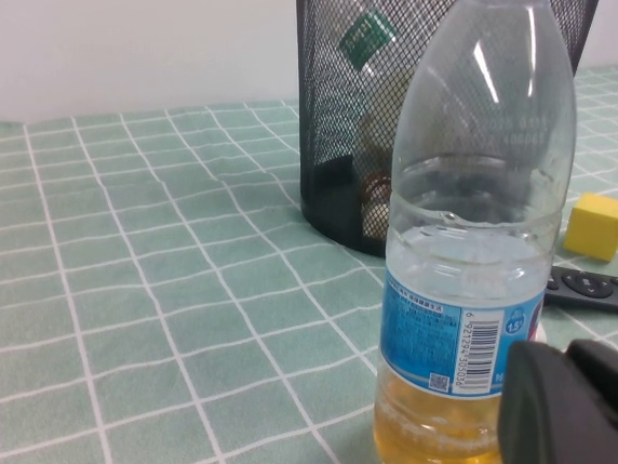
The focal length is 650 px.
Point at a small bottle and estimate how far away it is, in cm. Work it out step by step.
Pixel: (485, 140)
Edges: (390, 222), (552, 249)
Size in the image = sqrt((552 - 390)^2 + (249 - 222)^2) = 164 px
Physical size ≈ 5.6 cm
Depth = focal length * physical size / size in the image = 650 * 5.6 / 164 = 22.2 cm
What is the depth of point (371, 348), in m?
0.37
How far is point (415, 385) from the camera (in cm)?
24.9
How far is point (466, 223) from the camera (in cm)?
21.6
